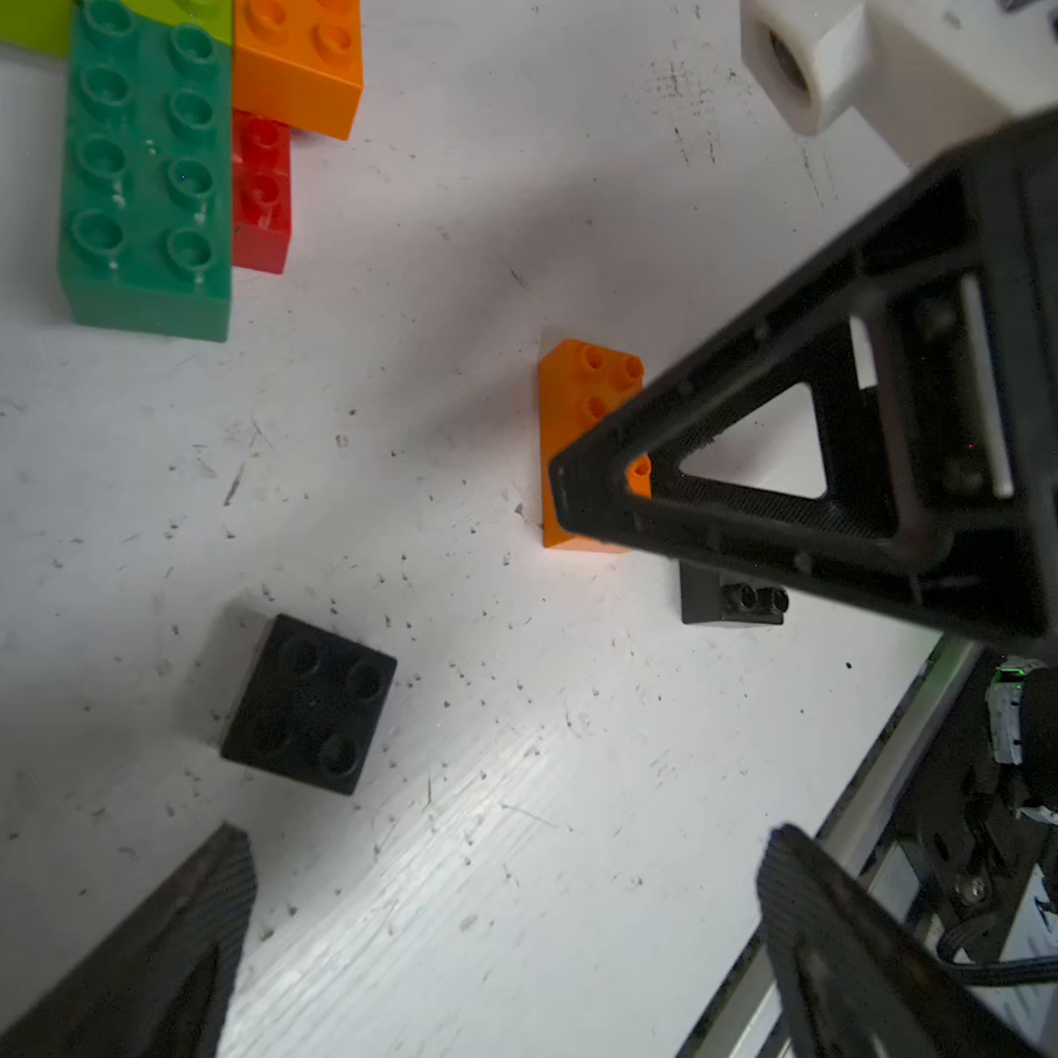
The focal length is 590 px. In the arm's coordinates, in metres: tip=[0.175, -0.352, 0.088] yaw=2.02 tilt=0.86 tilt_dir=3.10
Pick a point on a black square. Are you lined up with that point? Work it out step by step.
Black square: pixel (304, 725)
Going straight down, the gripper lands at: (368, 789)
Error right in the picture ≈ -0.022 m
Error up in the picture ≈ 0.017 m
Picture right, in the arm's axes = (cos(yaw), sin(yaw)) = (cos(2.02), sin(2.02)) = (-0.434, 0.901)
Picture up, in the arm's axes = (-sin(yaw), cos(yaw)) = (-0.901, -0.434)
Move = error right · picture right + error up · picture up = -0.022 · (-0.434, 0.901) + 0.017 · (-0.901, -0.434) = (-0.006, -0.027) m
New position = tip + move = (0.175, -0.352) + (-0.006, -0.027) = (0.169, -0.379) m
Distance to move = √((-0.006)² + (-0.027)²) = 0.028 m
Lined up (within 0.02 m)? 0.028 ≥ 0.02, so no
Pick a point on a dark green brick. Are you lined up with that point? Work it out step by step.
Dark green brick: pixel (145, 185)
Going straight down, the gripper lands at: (368, 789)
Error right in the picture ≈ -0.067 m
Error up in the picture ≈ 0.123 m
Picture right, in the arm's axes = (cos(yaw), sin(yaw)) = (cos(2.02), sin(2.02)) = (-0.434, 0.901)
Picture up, in the arm's axes = (-sin(yaw), cos(yaw)) = (-0.901, -0.434)
Move = error right · picture right + error up · picture up = -0.067 · (-0.434, 0.901) + 0.123 · (-0.901, -0.434) = (-0.082, -0.114) m
New position = tip + move = (0.175, -0.352) + (-0.082, -0.114) = (0.093, -0.466) m
Distance to move = √((-0.082)² + (-0.114)²) = 0.140 m
Lined up (within 0.02 m)? 0.140 ≥ 0.02, so no
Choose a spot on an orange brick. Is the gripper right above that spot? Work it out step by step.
Orange brick: pixel (298, 75)
Going straight down, the gripper lands at: (368, 789)
Error right in the picture ≈ -0.039 m
Error up in the picture ≈ 0.168 m
Picture right, in the arm's axes = (cos(yaw), sin(yaw)) = (cos(2.02), sin(2.02)) = (-0.434, 0.901)
Picture up, in the arm's axes = (-sin(yaw), cos(yaw)) = (-0.901, -0.434)
Move = error right · picture right + error up · picture up = -0.039 · (-0.434, 0.901) + 0.168 · (-0.901, -0.434) = (-0.134, -0.108) m
New position = tip + move = (0.175, -0.352) + (-0.134, -0.108) = (0.041, -0.460) m
Distance to move = √((-0.134)² + (-0.108)²) = 0.172 m
Lined up (within 0.02 m)? 0.172 ≥ 0.02, so no
